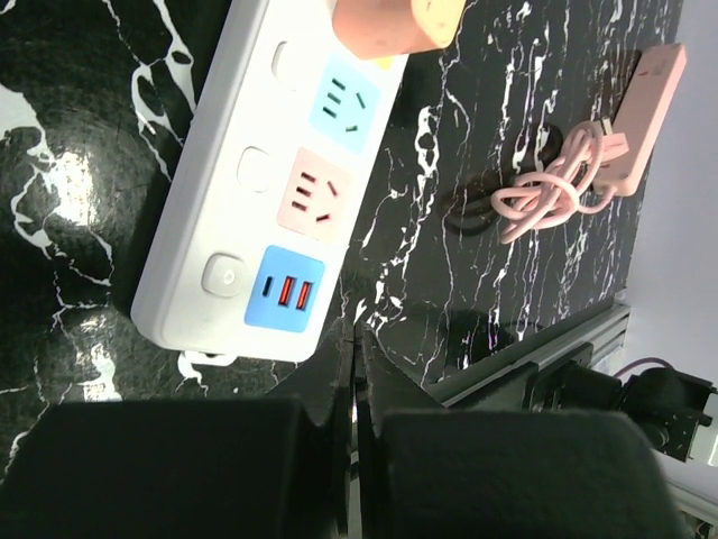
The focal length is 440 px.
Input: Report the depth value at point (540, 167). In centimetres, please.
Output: Seen from the camera, point (540, 167) lies at a depth of 40.2 centimetres.
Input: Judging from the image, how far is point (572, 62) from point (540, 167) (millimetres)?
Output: The distance separating point (572, 62) and point (540, 167) is roughly 105 millimetres.
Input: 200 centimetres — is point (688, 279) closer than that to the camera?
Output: yes
